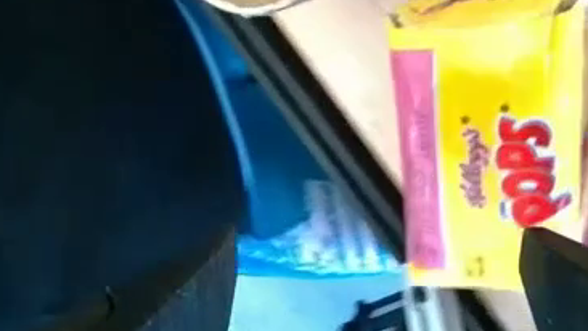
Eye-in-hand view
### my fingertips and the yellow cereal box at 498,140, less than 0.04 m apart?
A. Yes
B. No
B

